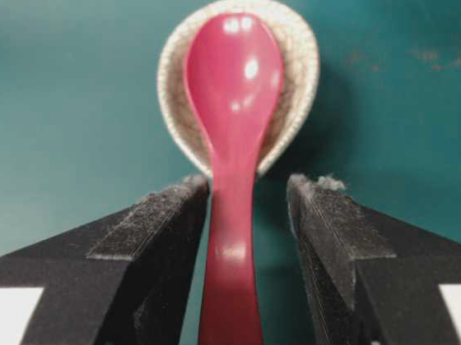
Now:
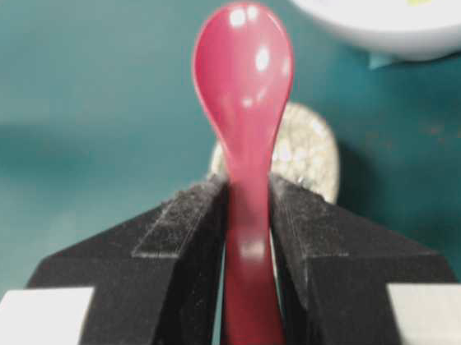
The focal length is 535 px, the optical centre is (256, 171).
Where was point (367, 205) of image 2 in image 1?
[345, 130]
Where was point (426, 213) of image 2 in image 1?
[415, 144]
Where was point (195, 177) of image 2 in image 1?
[140, 80]
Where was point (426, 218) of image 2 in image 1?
[414, 149]
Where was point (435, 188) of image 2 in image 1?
[427, 118]
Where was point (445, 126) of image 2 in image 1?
[442, 54]
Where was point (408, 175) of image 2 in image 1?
[396, 101]
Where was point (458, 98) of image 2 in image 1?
[459, 26]
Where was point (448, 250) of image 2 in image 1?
[438, 187]
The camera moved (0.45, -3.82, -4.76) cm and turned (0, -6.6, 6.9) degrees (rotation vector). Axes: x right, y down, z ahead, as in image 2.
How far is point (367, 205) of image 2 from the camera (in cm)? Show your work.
In image 1: (345, 130)
Lens distortion: small
Without the rotation = (345, 130) rotated by (0, 6.6, -6.9) degrees = (404, 115)
Shift in y = 115 - 205 = -90 px
Pixels from centre = 115 - 171 = -56 px
Depth = (focal length * move down - pixels from centre * move ahead) / shift = (535 * (-3.82) - (-56) * (-4.76)) / (-90) = (-2043.7 - 266.56) / (-90) = -2310.26 / (-90) = 25.7 cm
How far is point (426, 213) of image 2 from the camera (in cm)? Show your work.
In image 1: (415, 144)
Lens distortion: small
Without the rotation = (415, 144) rotated by (0, 6.6, -6.9) degrees = (480, 119)
Shift in y = 119 - 213 = -94 px
Pixels from centre = 119 - 171 = -52 px
Depth = (focal length * move down - pixels from centre * move ahead) / shift = (535 * (-3.82) - (-52) * (-4.76)) / (-94) = (-2043.7 - 247.52) / (-94) = -2291.22 / (-94) = 24.4 cm
